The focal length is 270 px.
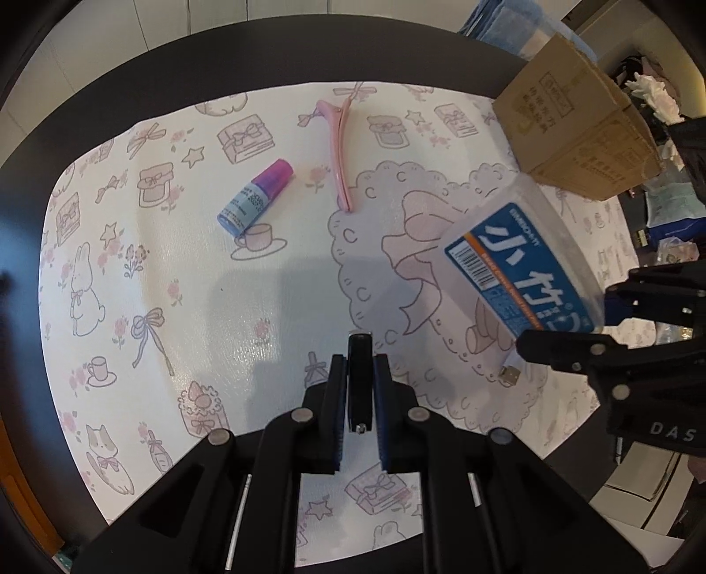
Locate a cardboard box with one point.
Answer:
(578, 124)

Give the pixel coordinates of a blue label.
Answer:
(525, 270)

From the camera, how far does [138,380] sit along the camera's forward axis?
133 millimetres

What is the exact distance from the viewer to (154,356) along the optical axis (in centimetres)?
13.8

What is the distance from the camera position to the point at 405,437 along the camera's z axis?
0.07m

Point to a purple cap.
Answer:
[274, 176]

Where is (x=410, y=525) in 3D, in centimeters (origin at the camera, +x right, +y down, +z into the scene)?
(4.1, 17.9, 15.0)

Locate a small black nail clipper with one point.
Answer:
[360, 384]

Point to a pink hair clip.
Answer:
[339,150]

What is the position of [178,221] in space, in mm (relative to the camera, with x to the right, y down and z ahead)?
(-124, -50, 153)

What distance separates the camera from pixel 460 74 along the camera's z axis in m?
0.24

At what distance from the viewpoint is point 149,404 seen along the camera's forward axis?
0.13 m

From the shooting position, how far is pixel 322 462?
6.2cm

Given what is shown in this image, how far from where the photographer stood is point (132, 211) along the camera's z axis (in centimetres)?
14.5

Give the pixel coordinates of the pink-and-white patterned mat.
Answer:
[185, 274]

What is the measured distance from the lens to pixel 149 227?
14.7 cm
